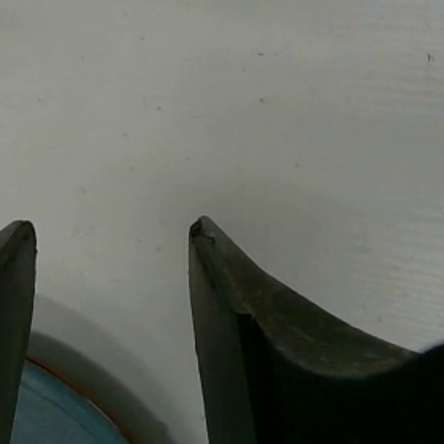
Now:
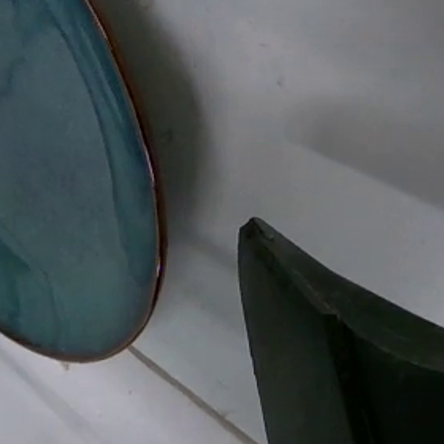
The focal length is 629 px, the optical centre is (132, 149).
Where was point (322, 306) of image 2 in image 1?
on the gripper
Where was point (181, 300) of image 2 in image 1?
out of view
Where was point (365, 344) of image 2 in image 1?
on the gripper
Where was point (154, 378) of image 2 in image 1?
out of view
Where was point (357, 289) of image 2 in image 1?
on the gripper
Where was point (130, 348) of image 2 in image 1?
out of view
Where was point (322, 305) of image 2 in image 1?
on the gripper
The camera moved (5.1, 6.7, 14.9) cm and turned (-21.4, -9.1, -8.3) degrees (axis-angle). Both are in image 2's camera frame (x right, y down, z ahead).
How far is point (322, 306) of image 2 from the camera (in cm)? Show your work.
Same point in image 1: it moves with the camera, so can't triangulate
Depth ~ 8.9 cm
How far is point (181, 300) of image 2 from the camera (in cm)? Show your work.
Same point in image 1: out of view, so can't triangulate
Depth ~ 23.5 cm
